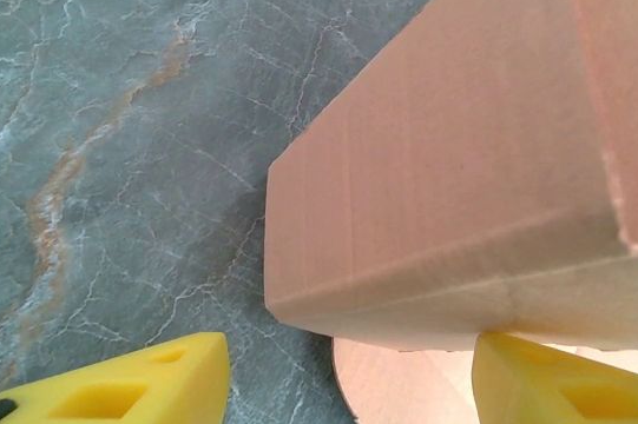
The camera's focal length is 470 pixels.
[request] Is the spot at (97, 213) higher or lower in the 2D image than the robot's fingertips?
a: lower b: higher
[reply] b
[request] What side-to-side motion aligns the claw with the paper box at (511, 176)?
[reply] 2.0 cm to the right
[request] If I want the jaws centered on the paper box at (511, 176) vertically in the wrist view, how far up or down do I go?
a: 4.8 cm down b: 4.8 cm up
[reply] b
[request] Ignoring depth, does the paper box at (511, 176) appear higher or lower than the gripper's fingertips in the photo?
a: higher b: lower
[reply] a
